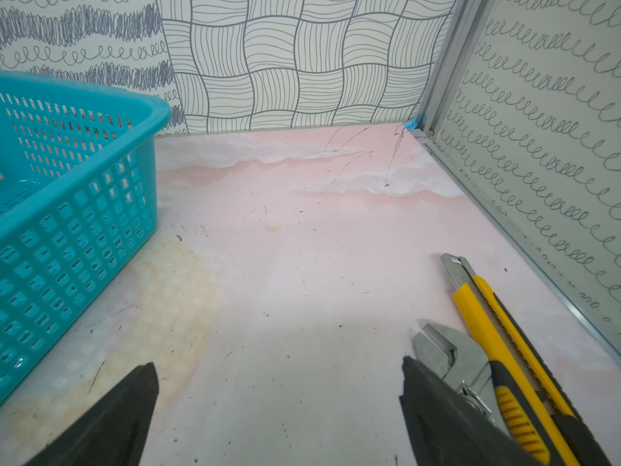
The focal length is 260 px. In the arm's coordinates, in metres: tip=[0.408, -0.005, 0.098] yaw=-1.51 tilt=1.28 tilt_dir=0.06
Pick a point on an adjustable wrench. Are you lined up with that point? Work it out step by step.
Adjustable wrench: at (446, 354)
Spot straight below the gripper: (276, 433)
Offset right in the image ≈ 0.113 m
Offset up in the image ≈ 0.038 m
Image right, in the arm's axes = (cos(yaw), sin(yaw)) = (cos(-1.51), sin(-1.51)) = (0.061, -0.998)
Image up, in the arm's axes = (-sin(yaw), cos(yaw)) = (0.998, 0.061)
Move = offset right × image right + offset up × image up = 0.113 × (0.061, -0.998) + 0.038 × (0.998, 0.061) = (0.045, -0.110) m
Target = tip + move = (0.408, -0.005) + (0.045, -0.110) = (0.453, -0.115) m
Distance to move = √(0.045² + (-0.110)²) = 0.119 m
Lined up (within 0.02 m)? 0.119 ≥ 0.02, so no
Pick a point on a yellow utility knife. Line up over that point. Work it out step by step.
Yellow utility knife: at (490, 315)
Spot straight below the gripper: (276, 433)
Offset right in the image ≈ 0.151 m
Offset up in the image ≈ 0.061 m
Image right, in the arm's axes = (cos(yaw), sin(yaw)) = (cos(-1.51), sin(-1.51)) = (0.061, -0.998)
Image up, in the arm's axes = (-sin(yaw), cos(yaw)) = (0.998, 0.061)
Move = offset right × image right + offset up × image up = 0.151 × (0.061, -0.998) + 0.061 × (0.998, 0.061) = (0.070, -0.147) m
Target = tip + move = (0.408, -0.005) + (0.070, -0.147) = (0.478, -0.152) m
Distance to move = √(0.070² + (-0.147)²) = 0.163 m
Lined up before the move (within 0.02 m)? 0.163 ≥ 0.02, so no
